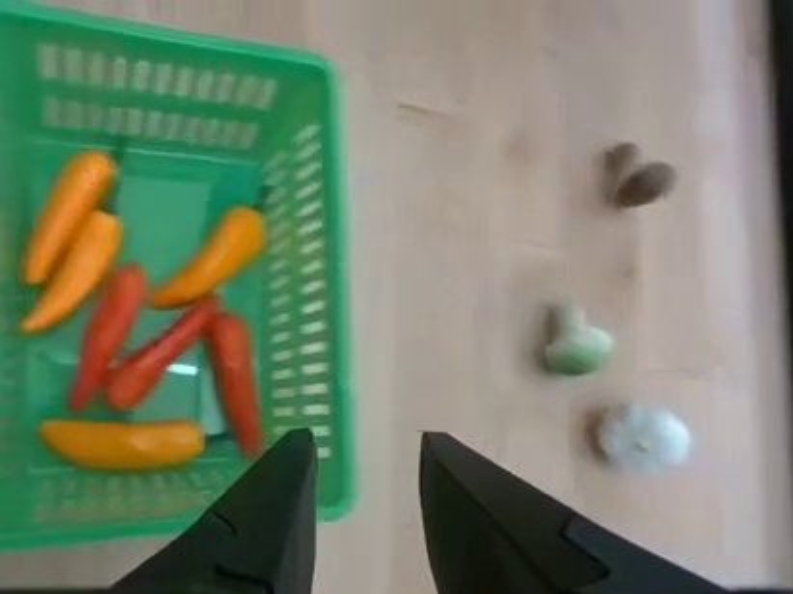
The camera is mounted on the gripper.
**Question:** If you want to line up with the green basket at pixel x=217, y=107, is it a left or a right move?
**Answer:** left

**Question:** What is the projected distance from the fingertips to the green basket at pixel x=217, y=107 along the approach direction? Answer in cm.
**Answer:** 14.2 cm

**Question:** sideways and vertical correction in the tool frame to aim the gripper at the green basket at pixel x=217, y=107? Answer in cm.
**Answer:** 4.5 cm to the left, then 5.9 cm up

